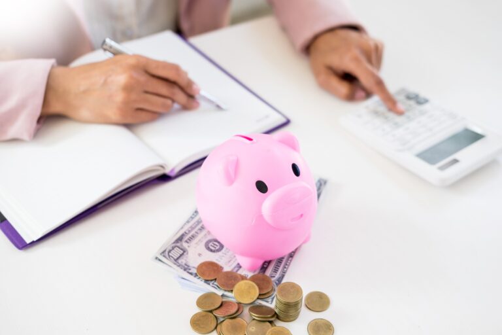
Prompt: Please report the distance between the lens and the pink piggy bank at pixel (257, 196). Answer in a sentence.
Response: In this image, the depth of the pink piggy bank at pixel (257, 196) is roughly 0.573 metres.

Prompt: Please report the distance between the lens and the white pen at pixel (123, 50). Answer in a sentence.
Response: In this image, the depth of the white pen at pixel (123, 50) is roughly 0.739 metres.

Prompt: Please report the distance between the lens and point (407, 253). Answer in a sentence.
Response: In this image, the depth of point (407, 253) is roughly 0.629 metres.

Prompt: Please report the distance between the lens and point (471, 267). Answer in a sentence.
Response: In this image, the depth of point (471, 267) is roughly 0.620 metres.

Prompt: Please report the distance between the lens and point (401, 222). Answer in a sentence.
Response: In this image, the depth of point (401, 222) is roughly 0.656 metres.

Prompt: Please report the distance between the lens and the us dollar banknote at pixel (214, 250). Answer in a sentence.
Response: In this image, the depth of the us dollar banknote at pixel (214, 250) is roughly 0.630 metres.

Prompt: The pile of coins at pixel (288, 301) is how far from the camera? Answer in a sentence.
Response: The pile of coins at pixel (288, 301) has a depth from the camera of 0.573 metres.

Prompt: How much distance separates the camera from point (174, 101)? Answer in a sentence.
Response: Point (174, 101) has a depth from the camera of 0.739 metres.

